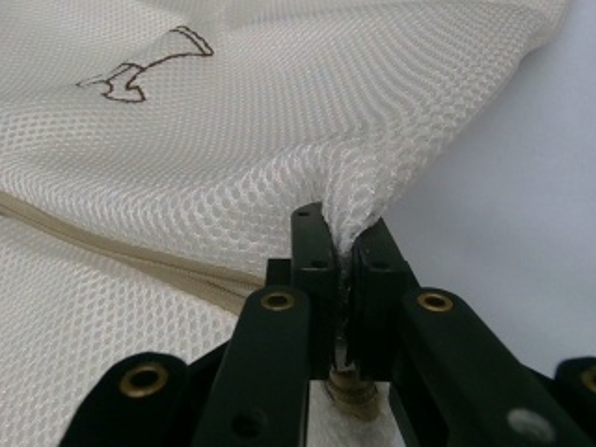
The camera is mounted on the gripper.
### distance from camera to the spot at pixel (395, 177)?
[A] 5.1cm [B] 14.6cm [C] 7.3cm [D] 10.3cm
D

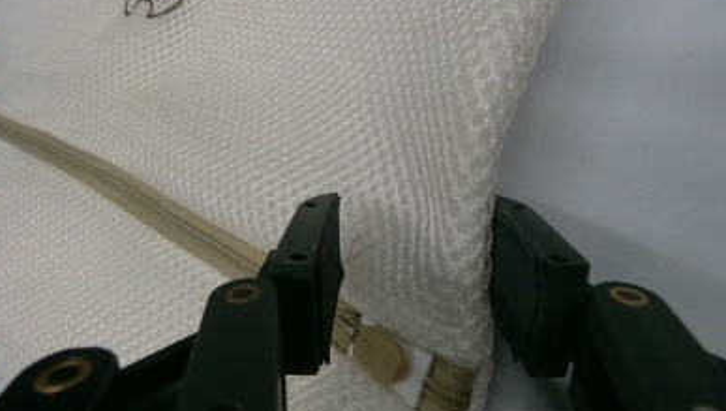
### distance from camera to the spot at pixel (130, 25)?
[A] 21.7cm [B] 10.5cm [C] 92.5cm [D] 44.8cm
A

